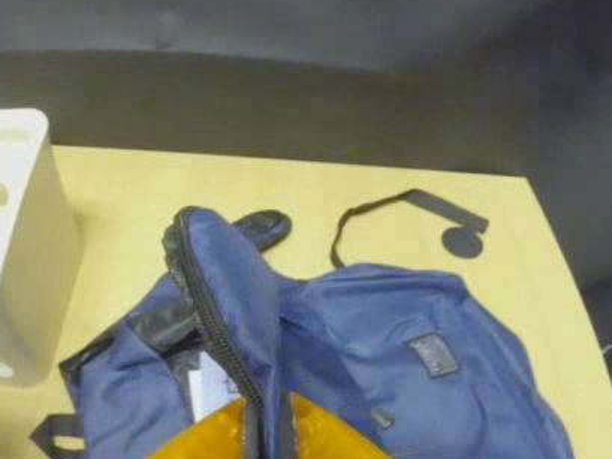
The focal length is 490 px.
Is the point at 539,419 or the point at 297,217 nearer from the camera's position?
the point at 539,419

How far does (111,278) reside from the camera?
53.0cm

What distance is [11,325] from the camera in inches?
13.67

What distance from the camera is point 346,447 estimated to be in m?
0.111

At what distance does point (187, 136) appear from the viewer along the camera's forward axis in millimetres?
672

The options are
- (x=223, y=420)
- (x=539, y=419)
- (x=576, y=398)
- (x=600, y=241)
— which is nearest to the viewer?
(x=223, y=420)

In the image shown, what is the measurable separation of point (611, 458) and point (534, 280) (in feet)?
0.889

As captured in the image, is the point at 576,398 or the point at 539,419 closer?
the point at 539,419

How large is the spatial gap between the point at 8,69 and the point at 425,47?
56.3 centimetres

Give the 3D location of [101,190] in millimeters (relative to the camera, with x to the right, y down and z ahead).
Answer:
(-280, -62, 635)

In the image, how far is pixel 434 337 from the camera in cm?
41.4

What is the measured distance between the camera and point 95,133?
0.674 meters

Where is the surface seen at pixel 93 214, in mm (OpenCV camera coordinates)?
(-276, -23, 602)

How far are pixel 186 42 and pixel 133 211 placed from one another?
0.828 feet

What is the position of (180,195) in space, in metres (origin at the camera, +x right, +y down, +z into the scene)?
(-0.165, -0.053, 0.638)

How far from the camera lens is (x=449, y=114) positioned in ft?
2.008

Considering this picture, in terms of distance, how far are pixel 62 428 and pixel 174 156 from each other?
0.460 meters

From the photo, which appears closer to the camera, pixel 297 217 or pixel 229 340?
pixel 229 340

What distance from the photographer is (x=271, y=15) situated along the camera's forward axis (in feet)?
1.685

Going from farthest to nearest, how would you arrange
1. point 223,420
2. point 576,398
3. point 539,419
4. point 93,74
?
1. point 93,74
2. point 576,398
3. point 539,419
4. point 223,420

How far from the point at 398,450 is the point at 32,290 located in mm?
351

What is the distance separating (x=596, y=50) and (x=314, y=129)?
39.2cm

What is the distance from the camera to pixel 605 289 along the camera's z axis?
778 millimetres
